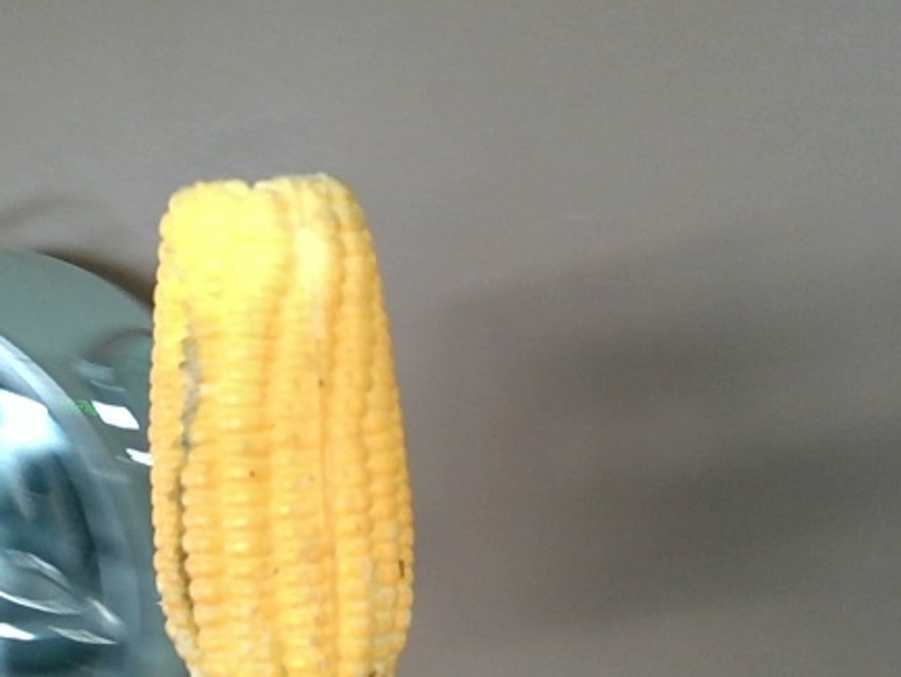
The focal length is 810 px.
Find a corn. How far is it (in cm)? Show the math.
Location: (281, 493)
Edges: (154, 559), (413, 546)
Span in the image = √((413 − 154)² + (559 − 546)²) = 259 px
Physical span ≈ 4.7 cm
Depth = focal length × physical span / span in the image = 810 × 4.7 / 259 = 14.7 cm
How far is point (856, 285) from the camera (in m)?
0.34
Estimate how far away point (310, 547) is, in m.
0.14
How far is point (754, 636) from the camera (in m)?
0.39
